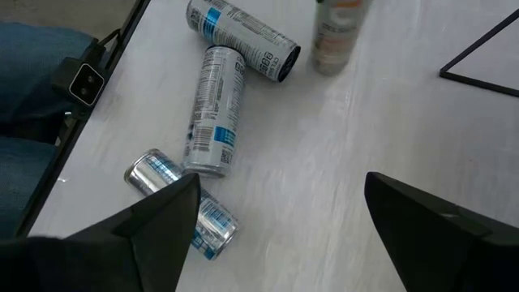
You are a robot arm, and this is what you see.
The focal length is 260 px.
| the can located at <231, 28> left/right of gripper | Left |
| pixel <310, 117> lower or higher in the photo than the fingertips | Higher |
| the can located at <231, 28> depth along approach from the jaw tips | 0.279 metres |
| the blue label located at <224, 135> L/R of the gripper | Left |
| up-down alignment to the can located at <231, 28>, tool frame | 0.079 metres up |
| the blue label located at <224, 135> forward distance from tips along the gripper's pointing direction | 0.191 metres |
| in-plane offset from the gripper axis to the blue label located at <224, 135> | 0.048 metres left, then 0.039 metres down |
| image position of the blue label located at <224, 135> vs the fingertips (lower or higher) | Higher |
